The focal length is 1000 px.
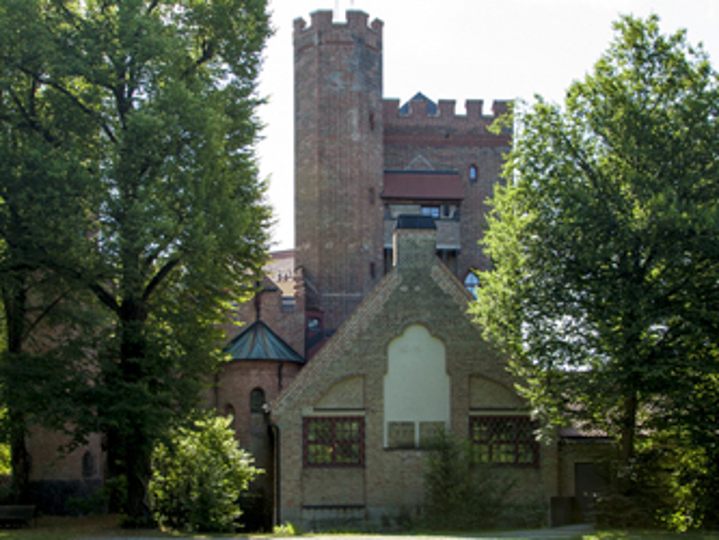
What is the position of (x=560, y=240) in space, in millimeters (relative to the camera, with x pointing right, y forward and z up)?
(4485, 22096, 650)

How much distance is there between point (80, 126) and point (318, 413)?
9.98 m

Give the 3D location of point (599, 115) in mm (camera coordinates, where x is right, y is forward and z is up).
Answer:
(5539, 22828, 3567)

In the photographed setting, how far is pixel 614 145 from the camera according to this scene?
74.4ft

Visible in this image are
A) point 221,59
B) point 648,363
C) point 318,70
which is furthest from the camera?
point 318,70

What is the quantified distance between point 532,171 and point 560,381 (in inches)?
193

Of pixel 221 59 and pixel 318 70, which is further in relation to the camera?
pixel 318 70

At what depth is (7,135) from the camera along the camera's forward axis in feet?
75.6

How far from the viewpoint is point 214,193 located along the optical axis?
76.9ft

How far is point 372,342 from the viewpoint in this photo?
27904 mm

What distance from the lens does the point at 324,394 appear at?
2775 cm

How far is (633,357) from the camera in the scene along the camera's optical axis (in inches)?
821

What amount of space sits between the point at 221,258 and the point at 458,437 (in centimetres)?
831

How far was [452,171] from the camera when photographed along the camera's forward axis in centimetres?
5258

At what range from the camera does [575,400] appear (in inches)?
885

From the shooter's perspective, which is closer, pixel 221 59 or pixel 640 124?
pixel 640 124

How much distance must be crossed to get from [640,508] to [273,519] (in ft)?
36.0

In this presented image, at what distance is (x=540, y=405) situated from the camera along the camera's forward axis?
77.9 ft

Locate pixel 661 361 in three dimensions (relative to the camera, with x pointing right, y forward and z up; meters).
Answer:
(6.36, 20.73, -1.93)

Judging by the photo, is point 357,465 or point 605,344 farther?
point 357,465

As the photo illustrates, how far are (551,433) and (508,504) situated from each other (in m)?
3.02

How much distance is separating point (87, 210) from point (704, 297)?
1358cm

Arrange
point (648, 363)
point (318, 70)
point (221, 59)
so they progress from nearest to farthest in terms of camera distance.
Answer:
1. point (648, 363)
2. point (221, 59)
3. point (318, 70)
